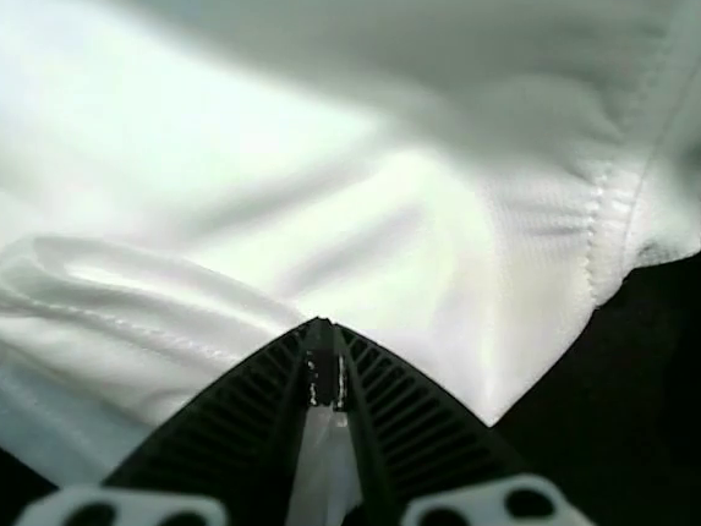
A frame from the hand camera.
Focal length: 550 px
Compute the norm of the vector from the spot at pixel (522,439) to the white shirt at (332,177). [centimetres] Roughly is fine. The vector from the spot at pixel (522,439) to the white shirt at (332,177) has a length of 10 cm.
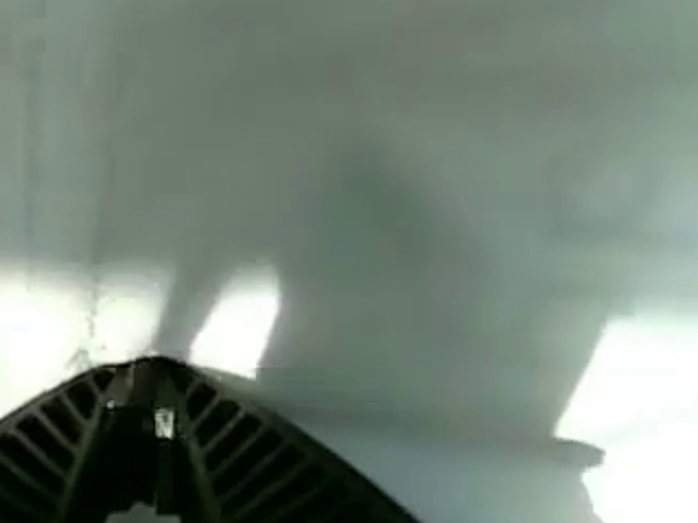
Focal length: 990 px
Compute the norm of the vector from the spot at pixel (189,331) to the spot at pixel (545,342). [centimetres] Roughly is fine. The vector from the spot at pixel (189,331) to the spot at pixel (545,342) has a length of 5 cm.
